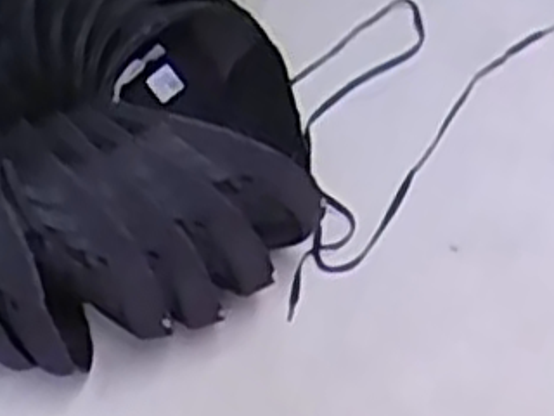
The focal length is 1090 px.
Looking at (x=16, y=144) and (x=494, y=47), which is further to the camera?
(x=494, y=47)

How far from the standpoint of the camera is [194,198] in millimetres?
943

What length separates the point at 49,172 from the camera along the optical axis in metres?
0.939

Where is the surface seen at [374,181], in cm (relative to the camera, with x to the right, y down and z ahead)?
(9.9, -2.6, 110.8)

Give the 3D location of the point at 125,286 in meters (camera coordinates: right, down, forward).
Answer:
(-0.131, 0.068, 0.933)

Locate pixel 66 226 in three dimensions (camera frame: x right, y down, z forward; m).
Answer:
(-0.180, 0.016, 0.930)

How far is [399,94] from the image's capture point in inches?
47.21

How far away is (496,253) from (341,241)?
14.7 centimetres

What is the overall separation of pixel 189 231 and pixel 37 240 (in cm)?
13.2

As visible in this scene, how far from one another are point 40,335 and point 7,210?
0.111 m

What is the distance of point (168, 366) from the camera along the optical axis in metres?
0.963

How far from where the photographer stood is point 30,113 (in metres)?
1.033

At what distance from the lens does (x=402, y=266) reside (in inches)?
40.34

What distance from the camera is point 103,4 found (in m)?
1.045

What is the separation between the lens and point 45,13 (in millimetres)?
1052

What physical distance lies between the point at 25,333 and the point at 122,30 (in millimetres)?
300

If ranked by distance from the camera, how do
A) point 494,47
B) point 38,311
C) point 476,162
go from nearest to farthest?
1. point 38,311
2. point 476,162
3. point 494,47

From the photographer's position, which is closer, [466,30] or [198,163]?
[198,163]

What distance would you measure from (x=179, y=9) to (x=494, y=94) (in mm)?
393

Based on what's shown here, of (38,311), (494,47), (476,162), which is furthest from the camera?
(494,47)

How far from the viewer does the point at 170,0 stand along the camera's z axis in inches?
40.28

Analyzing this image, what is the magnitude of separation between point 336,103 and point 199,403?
38.8 centimetres

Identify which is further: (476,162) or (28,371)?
(476,162)
